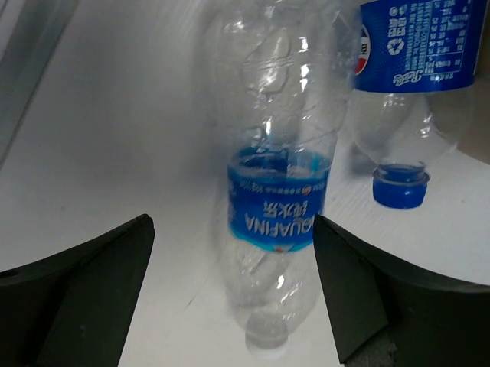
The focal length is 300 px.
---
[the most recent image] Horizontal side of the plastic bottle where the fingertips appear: left
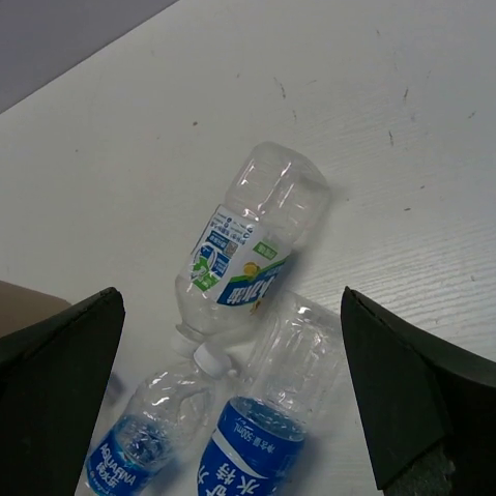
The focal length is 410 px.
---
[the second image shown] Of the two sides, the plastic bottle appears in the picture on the left.
